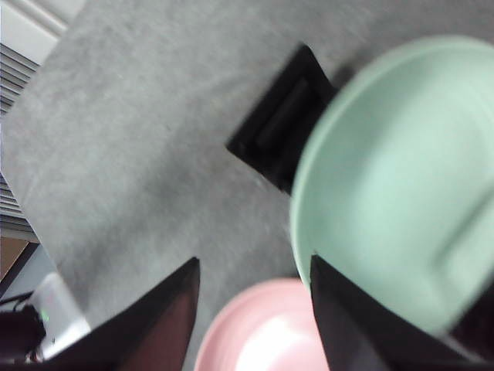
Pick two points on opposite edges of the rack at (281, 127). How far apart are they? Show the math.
Actual size ≈ 11.0 cm
Edges: (256, 170), (326, 77)
Size in the image = √((326 − 256)² + (170 − 77)²) = 116 px
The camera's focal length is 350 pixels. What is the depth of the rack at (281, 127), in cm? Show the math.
Depth = focal length × actual size / size in the image = 350 × 11.0 / 116 = 33.2 cm
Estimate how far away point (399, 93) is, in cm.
21.7
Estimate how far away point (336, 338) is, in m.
0.091
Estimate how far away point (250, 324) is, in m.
0.340
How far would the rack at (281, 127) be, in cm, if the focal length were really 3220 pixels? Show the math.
Depth = focal length × actual size / size in the image = 3220 × 11.0 / 116 = 305.3 cm
